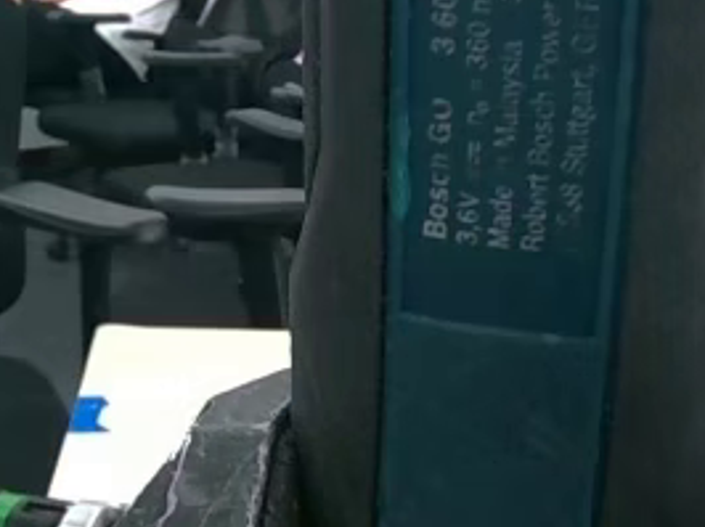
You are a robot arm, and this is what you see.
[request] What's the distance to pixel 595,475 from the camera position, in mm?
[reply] Somewhere near 65 millimetres.
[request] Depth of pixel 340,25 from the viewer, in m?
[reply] That's 0.064 metres.
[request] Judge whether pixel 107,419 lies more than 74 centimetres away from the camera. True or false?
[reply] false
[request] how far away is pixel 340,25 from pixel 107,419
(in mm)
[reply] Approximately 538 millimetres.
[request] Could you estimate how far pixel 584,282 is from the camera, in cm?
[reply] 6.1 centimetres.
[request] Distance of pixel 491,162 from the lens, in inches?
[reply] 2.4 inches or so.
